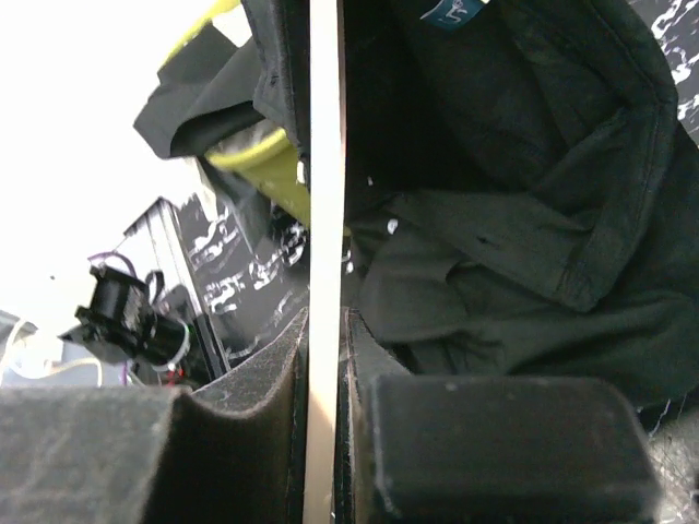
| estimated depth of pixel [149, 168] | 700mm |
| pixel [192, 211] depth | 684mm |
| pixel [210, 194] depth from viewpoint | 439mm |
